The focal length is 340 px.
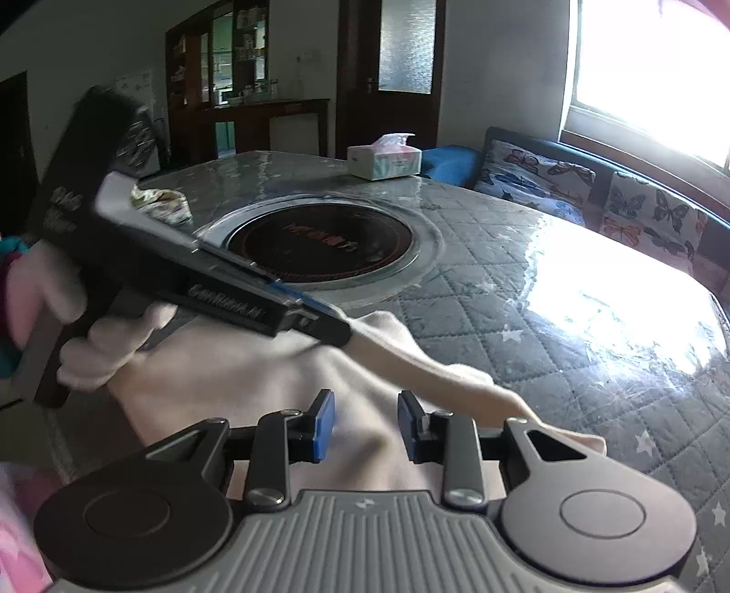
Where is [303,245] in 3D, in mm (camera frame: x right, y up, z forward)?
(-72, 80, 382)

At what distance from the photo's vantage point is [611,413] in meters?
0.192

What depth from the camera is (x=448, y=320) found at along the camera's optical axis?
0.274 m

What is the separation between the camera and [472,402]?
16.2cm

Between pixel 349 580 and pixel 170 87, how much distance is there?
5.129 meters

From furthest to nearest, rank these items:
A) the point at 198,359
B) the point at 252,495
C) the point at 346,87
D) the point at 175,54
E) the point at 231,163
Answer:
the point at 175,54 → the point at 346,87 → the point at 231,163 → the point at 198,359 → the point at 252,495

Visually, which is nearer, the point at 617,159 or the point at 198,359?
the point at 198,359

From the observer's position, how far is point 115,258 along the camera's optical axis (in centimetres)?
10.9

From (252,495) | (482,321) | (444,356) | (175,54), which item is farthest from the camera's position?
(175,54)

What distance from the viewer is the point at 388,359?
0.203 metres

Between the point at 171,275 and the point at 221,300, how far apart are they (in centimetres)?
2.4

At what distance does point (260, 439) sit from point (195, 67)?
4.836 meters

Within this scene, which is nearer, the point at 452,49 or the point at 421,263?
the point at 421,263

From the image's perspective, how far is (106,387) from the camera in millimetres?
193

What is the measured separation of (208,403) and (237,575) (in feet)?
0.510

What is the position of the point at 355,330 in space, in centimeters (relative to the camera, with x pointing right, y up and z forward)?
(-0.6, -1.0, 21.7)

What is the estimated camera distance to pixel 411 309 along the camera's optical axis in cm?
28.5

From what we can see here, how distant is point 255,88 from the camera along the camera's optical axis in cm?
229.3

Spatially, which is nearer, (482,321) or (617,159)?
(482,321)

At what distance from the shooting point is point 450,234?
1.364 ft

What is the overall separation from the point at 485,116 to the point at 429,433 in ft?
7.135

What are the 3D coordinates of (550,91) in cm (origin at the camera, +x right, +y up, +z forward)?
(106.7, 128.5, 140.6)

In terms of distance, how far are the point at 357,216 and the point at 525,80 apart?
6.067ft
